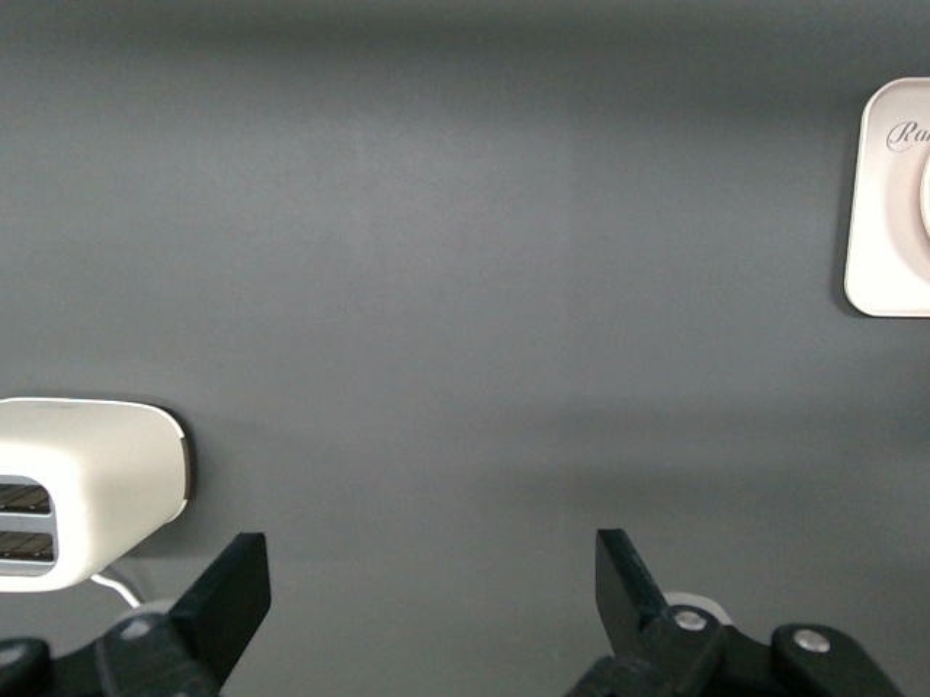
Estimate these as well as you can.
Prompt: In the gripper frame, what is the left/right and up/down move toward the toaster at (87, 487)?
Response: 30.2 cm left, then 7.2 cm down

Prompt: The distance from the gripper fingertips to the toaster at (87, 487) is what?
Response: 42.2 cm

